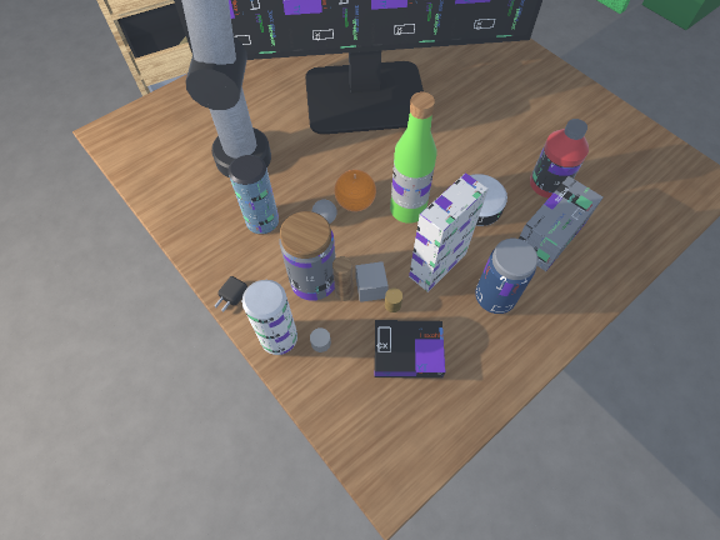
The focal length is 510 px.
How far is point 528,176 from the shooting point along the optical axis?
879 mm

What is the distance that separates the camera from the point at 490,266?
0.68 metres

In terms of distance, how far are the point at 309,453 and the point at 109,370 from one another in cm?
58.3

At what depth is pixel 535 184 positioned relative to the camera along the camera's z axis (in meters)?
0.85

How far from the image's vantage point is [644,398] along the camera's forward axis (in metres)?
1.34

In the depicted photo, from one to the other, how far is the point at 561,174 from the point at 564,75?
316mm

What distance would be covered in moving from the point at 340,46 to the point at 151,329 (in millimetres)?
960

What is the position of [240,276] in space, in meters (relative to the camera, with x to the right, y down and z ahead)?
(-0.182, 0.010, 0.787)

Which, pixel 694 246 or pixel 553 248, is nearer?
pixel 553 248

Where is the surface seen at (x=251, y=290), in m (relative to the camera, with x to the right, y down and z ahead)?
(-0.131, 0.025, 0.626)

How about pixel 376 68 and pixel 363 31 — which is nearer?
pixel 363 31

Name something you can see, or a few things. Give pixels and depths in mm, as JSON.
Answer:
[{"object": "charger", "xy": [231, 291], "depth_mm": 749}, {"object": "box", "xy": [409, 349], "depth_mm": 701}, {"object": "bottle", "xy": [560, 158], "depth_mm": 777}]

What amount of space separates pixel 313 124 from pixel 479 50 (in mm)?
390

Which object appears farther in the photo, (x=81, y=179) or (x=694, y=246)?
(x=81, y=179)

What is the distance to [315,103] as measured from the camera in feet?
3.12

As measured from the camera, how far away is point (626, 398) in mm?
1339

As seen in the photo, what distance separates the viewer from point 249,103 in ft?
3.17

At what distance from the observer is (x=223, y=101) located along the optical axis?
73.3cm
